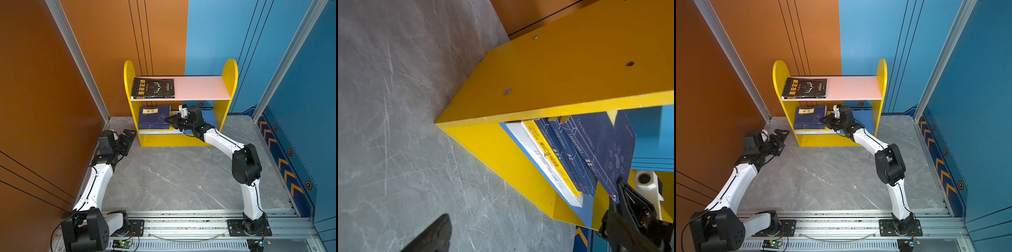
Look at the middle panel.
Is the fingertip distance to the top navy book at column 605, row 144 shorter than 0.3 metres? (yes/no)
yes
